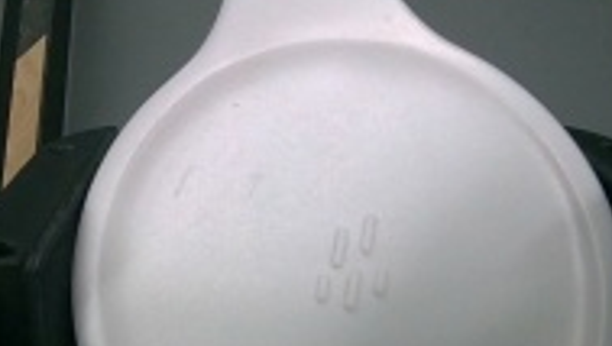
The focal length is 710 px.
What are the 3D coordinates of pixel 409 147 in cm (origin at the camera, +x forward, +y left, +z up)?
(8.3, -1.2, 0.3)

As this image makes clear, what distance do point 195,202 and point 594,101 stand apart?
0.18 metres

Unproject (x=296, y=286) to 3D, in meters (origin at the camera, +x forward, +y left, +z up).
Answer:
(0.077, 0.001, -0.012)

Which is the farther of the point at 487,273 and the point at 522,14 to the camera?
the point at 522,14

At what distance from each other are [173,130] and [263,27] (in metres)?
0.02

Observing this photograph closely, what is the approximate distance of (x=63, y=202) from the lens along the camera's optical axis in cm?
8.0

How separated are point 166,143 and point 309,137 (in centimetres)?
1.7

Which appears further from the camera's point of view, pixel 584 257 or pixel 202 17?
pixel 202 17

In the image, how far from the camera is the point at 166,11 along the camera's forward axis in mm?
226

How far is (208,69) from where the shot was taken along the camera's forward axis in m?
0.09

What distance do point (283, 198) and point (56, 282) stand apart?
0.087 feet

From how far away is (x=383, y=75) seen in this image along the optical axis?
0.282 ft

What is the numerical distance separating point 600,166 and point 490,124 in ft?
0.05

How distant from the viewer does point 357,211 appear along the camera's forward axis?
80mm

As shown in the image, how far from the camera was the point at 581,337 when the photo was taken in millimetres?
77

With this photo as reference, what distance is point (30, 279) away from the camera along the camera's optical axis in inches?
2.70

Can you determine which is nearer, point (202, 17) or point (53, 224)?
point (53, 224)

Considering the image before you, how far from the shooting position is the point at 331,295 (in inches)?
3.04

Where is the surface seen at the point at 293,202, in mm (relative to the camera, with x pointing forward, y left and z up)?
(80, 2, -3)

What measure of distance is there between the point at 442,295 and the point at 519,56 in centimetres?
16.9

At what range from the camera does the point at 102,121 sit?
0.700ft
